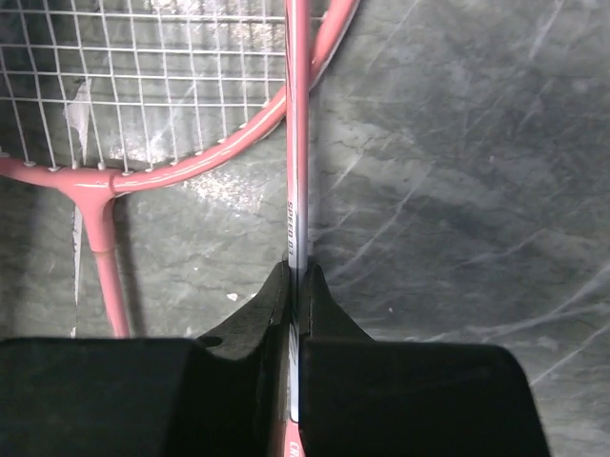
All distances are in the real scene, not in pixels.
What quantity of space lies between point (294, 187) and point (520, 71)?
0.080 m

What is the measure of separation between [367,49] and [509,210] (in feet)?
0.248

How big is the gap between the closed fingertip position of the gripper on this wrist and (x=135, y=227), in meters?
0.069

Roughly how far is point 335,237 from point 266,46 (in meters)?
0.071

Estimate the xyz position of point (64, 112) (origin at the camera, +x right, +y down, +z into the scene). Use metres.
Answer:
(-0.090, -0.041, 0.135)

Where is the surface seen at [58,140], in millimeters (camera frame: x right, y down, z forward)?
(-95, -32, 139)

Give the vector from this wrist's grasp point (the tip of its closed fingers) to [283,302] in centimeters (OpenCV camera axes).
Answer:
(-0.3, 0.2, -4.6)

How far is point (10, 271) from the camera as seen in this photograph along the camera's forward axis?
16.6cm

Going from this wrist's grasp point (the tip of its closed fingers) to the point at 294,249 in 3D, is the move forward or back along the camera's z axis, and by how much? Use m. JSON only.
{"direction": "back", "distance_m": 0.019}

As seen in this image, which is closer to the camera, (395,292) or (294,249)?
(294,249)

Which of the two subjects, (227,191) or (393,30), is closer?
(393,30)

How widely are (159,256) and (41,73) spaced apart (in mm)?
78

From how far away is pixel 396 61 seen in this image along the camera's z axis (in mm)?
119

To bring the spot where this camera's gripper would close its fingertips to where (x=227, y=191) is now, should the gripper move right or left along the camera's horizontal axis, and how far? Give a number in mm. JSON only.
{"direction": "left", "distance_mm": 27}

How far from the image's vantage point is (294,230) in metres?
0.128

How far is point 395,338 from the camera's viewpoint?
0.160m

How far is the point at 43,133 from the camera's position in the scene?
0.454 ft

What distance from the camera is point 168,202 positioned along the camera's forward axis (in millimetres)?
145

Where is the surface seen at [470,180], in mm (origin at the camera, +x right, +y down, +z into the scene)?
(56, -16, 131)

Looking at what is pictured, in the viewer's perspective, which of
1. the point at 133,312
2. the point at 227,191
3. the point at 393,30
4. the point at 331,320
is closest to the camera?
the point at 331,320

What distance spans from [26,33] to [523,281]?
0.199 meters

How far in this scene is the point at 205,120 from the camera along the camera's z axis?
13.2 cm

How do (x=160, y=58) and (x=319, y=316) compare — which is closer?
(x=319, y=316)

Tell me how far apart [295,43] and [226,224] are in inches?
2.79

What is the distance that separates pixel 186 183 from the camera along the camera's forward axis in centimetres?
14.2

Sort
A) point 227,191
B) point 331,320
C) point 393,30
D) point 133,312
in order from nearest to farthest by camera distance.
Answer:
1. point 331,320
2. point 393,30
3. point 227,191
4. point 133,312

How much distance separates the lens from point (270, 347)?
71 mm
